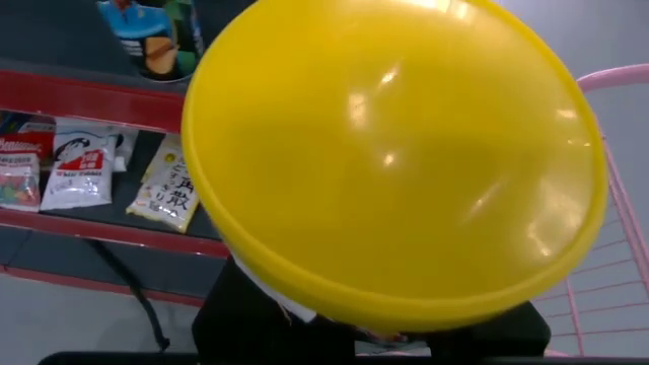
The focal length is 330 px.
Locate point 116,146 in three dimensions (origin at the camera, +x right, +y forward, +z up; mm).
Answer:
(-435, 724, 79)

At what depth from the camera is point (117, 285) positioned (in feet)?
3.269

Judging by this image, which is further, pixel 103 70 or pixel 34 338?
pixel 34 338

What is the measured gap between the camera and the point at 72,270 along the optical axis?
1015 mm

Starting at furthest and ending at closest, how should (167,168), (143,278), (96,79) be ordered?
(143,278), (167,168), (96,79)

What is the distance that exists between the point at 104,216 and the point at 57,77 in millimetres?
445

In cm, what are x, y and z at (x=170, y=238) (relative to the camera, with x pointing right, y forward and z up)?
(-29.8, 67.9, -11.3)

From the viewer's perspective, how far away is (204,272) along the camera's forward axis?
3.362 ft

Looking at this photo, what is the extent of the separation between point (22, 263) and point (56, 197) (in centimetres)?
53.6

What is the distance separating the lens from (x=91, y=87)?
1.038 ft

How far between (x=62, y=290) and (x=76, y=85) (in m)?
1.055

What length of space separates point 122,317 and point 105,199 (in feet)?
1.831

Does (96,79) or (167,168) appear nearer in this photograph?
(96,79)

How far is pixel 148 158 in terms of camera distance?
0.753 m

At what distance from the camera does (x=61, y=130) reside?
720 millimetres

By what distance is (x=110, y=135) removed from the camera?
0.722 m

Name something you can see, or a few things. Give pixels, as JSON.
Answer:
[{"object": "yellow lid", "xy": [394, 152]}]

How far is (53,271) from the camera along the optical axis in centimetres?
101.2
